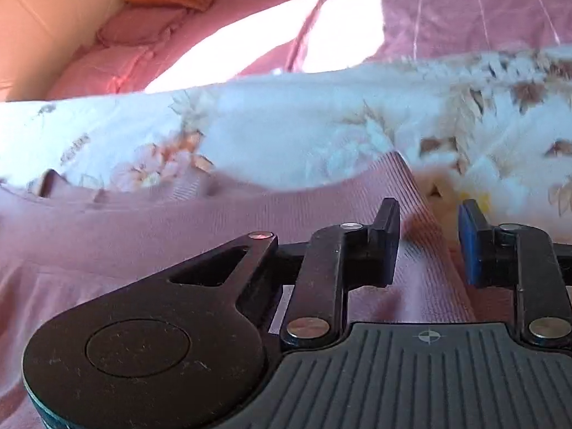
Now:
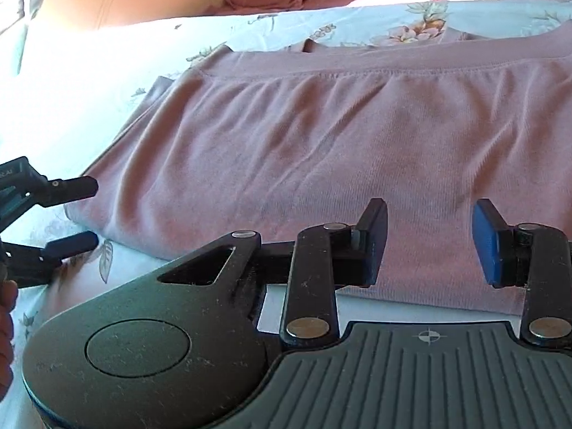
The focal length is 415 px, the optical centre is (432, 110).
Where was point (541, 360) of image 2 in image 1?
on the gripper
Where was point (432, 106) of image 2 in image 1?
hidden
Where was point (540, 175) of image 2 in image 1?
out of view
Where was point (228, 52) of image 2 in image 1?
out of view
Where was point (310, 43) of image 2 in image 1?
[49, 176]
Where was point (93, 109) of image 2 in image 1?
out of view
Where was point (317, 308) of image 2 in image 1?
on the gripper
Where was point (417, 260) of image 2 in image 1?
out of view
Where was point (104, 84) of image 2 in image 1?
out of view
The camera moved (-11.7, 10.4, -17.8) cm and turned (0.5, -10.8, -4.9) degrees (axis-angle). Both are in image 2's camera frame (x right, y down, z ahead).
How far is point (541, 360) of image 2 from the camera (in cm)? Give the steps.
In image 1: it moves with the camera, so can't triangulate
Depth ≈ 5.1 cm
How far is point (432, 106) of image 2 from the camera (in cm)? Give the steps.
In image 1: hidden, so can't triangulate
Depth ≈ 31.3 cm
